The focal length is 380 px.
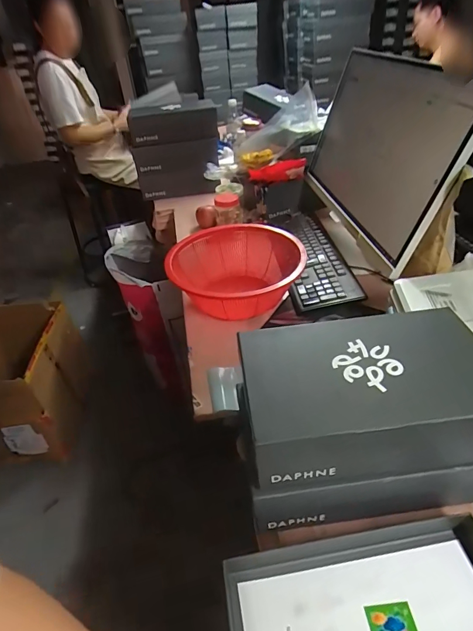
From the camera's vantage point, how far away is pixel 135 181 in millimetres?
1885

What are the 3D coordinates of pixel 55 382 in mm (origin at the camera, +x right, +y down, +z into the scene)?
(-667, 247, 1415)

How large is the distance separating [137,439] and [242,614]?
1.144m

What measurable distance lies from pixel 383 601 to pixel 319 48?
263.7cm

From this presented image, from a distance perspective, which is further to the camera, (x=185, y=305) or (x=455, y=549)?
(x=185, y=305)

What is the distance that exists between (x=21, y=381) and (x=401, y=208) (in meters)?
1.370

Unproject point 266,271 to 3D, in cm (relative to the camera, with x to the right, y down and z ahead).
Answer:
(7.2, -10.7, 94.2)

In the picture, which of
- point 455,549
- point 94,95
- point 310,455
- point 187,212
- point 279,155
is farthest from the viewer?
point 94,95

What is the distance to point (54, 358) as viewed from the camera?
52.98 inches

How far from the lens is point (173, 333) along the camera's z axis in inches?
54.55

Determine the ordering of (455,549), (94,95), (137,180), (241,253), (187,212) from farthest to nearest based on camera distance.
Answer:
(137,180)
(94,95)
(187,212)
(241,253)
(455,549)

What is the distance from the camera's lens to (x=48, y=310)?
1.453 metres

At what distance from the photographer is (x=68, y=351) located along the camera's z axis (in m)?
1.485

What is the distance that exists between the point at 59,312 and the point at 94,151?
847mm

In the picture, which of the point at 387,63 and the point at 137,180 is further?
the point at 137,180

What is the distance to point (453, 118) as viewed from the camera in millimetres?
1185

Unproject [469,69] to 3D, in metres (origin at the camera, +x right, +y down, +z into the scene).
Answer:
(1.136, -1.199, 1.872)

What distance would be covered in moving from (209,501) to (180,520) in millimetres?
118

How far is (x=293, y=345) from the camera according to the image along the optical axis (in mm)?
500

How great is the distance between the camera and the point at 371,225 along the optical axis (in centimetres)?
139.9

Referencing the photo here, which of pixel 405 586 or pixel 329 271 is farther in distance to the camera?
pixel 329 271

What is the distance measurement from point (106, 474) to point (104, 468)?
0.078ft

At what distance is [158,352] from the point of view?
1.452 meters
